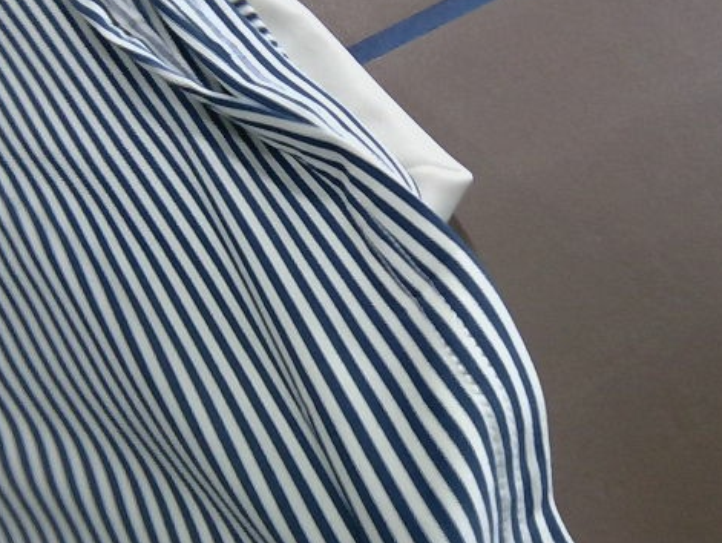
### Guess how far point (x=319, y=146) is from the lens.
247 mm

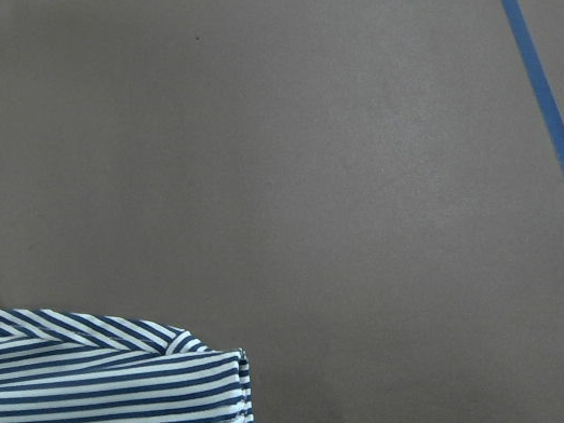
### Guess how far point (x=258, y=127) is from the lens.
321 mm

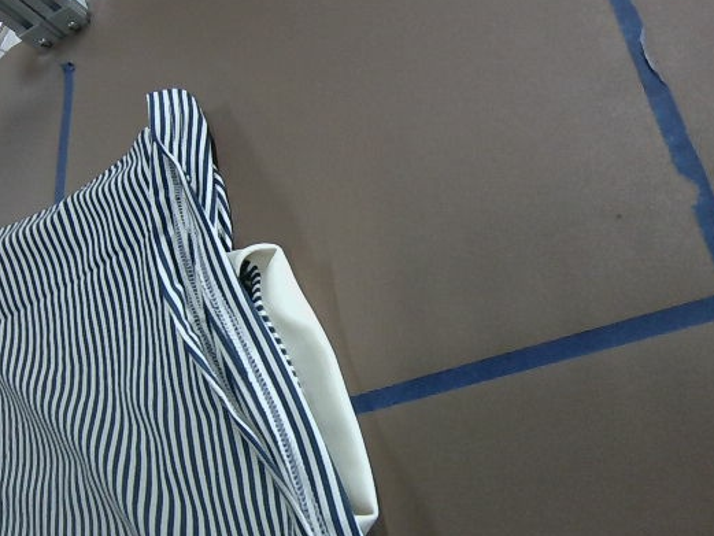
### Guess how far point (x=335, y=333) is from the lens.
329 mm

